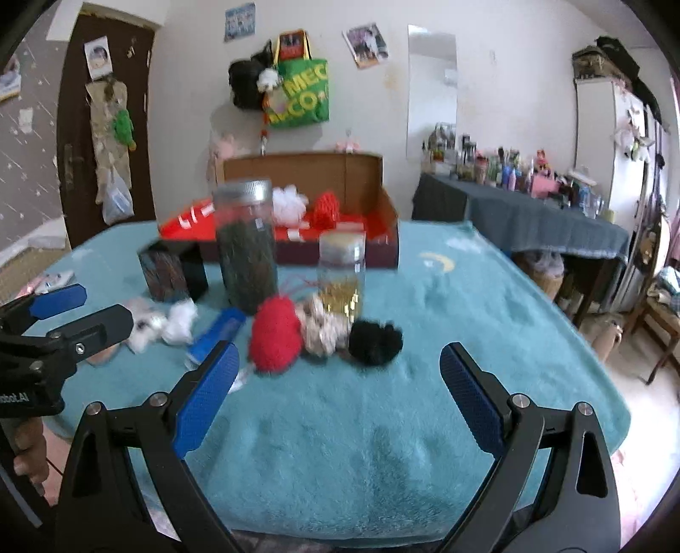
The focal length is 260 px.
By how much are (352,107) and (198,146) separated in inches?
39.08

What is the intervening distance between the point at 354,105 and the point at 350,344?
1.440 m

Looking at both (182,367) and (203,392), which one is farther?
(182,367)

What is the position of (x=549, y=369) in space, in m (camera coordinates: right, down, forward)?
(0.193, 0.089, 0.168)

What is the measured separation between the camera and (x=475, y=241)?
17.97 inches

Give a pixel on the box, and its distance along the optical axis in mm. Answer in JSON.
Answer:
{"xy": [349, 187], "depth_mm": 541}

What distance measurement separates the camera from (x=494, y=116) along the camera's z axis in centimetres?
118.2

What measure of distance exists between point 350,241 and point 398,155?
134.6cm

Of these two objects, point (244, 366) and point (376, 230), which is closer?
point (244, 366)

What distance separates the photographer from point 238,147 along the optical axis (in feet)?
4.538

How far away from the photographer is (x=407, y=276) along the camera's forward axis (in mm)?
328

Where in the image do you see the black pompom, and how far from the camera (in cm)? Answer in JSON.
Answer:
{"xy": [374, 336], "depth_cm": 18.3}

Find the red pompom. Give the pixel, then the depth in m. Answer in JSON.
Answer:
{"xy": [274, 336], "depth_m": 0.184}

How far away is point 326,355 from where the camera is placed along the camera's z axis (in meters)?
0.205

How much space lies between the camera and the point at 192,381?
0.077m

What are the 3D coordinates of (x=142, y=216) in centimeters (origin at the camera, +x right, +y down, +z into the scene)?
(-137.6, -38.4, 144.6)

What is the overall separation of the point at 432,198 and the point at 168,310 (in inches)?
47.44

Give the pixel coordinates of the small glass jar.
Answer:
(342,272)

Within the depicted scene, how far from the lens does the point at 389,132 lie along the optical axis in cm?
130.8

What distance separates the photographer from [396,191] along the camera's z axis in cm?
145.6

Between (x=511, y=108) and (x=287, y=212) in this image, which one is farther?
(x=511, y=108)
